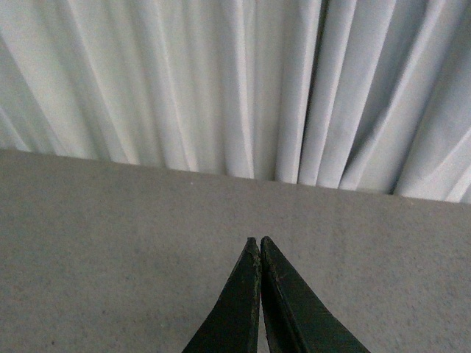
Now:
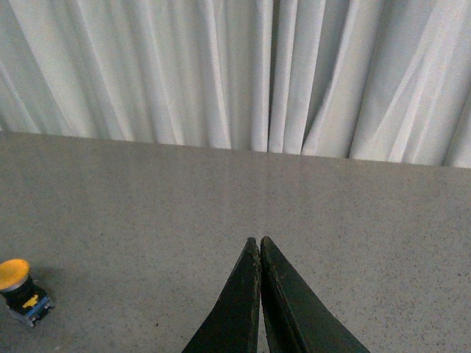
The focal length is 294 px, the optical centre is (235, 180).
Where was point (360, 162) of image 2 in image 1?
[412, 200]
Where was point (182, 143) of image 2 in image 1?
[196, 169]
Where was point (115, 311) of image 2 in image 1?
out of view
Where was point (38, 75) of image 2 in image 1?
[25, 87]
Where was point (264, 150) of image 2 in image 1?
[294, 182]
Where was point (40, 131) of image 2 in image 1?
[30, 149]
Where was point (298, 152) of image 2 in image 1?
[335, 186]
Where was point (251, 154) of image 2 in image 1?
[277, 185]
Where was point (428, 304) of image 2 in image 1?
out of view
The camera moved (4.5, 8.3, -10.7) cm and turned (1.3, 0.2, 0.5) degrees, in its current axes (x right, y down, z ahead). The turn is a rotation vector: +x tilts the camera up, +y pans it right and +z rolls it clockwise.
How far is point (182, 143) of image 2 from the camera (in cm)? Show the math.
In image 1: (196, 169)
Lens distortion: small
Corrected for the turn = (196, 169) rotated by (-1.3, -0.2, -0.5) degrees = (195, 176)
Shift in y = 176 - 143 = 33 px
Pixels from centre = 176 - 180 = -4 px
Depth = (focal length * move down - pixels from centre * move ahead) / shift = (294 * 8.3 - (-4) * (-10.7)) / 33 = (2440.2 - 42.8) / 33 = 2397.4 / 33 = 72.6 cm
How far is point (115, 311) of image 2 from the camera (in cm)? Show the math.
In image 1: out of view, so can't triangulate
Estimated depth ≈ 33.9 cm
